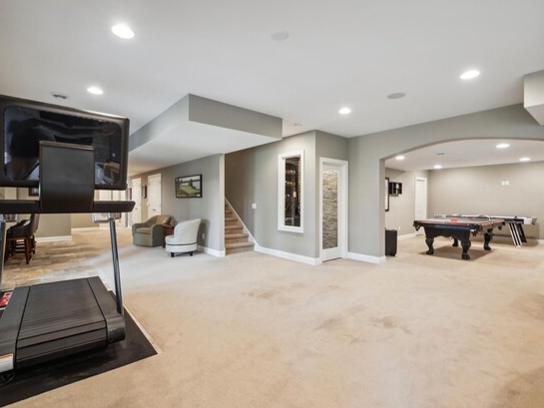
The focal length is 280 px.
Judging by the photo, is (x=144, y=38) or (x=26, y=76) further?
(x=26, y=76)

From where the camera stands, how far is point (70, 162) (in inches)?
76.3

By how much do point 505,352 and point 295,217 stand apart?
3.83 m

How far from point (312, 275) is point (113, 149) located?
11.1ft

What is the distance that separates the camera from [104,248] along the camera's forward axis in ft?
22.6

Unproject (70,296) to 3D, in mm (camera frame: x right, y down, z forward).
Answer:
(-1989, 915, 2703)

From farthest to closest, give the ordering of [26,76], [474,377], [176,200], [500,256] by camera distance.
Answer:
[176,200], [500,256], [26,76], [474,377]

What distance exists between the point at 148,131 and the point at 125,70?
2.08m

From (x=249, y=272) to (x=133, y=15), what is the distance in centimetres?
374

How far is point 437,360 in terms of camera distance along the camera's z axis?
7.17 feet

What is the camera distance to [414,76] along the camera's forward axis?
3070 mm

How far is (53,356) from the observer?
6.47 ft

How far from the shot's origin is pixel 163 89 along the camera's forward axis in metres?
3.38

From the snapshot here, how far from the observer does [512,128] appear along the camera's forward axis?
392 cm

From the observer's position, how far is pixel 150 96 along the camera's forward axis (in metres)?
3.61

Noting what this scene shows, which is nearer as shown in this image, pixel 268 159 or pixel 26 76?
pixel 26 76

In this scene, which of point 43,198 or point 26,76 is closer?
point 43,198

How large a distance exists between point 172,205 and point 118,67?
18.6ft

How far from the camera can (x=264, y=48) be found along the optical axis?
2.49 meters

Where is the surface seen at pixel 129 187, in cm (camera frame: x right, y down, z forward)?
(-636, -76, 1227)

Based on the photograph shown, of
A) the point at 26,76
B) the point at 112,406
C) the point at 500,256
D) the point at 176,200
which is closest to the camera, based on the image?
the point at 112,406

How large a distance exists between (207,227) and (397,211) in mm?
6355

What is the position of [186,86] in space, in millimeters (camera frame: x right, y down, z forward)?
(-1021, -1397, 3291)
